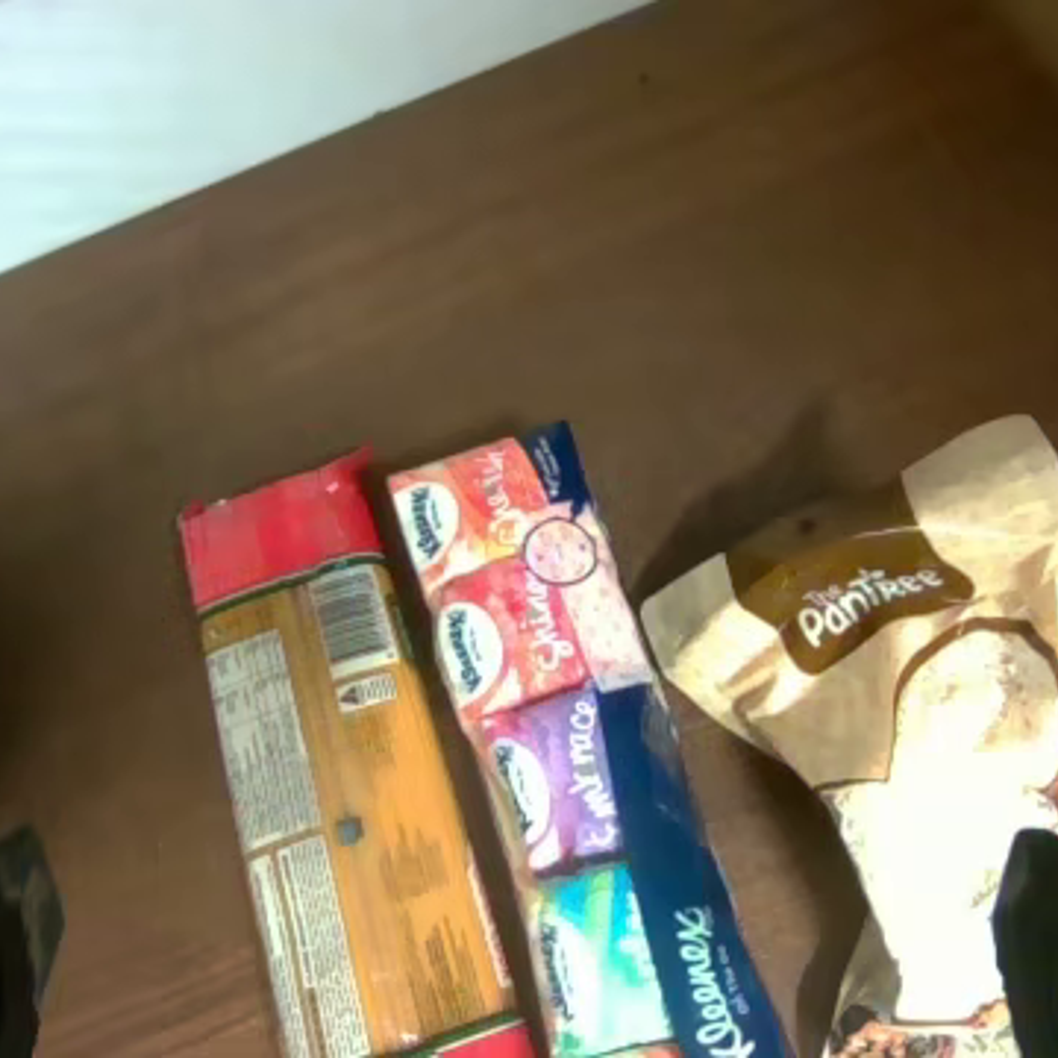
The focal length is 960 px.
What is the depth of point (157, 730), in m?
0.406
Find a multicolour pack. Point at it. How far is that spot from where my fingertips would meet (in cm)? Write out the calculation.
Where the fingertips would meet: at (527, 875), depth ≈ 9.5 cm
Multicolour pack: at (650, 985), depth ≈ 27.8 cm
Forward = object depth - fingertip depth = 27.8 - 9.5 = 18.3 cm
Right of the fingertips ≈ 3.6 cm
Down from the fingertips ≈ 10.0 cm
Total distance = √(forward² + right² + down²) = √(18.3² + 3.6² + 10.0²) = 21.2 cm
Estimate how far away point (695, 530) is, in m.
0.403
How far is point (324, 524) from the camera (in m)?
0.396
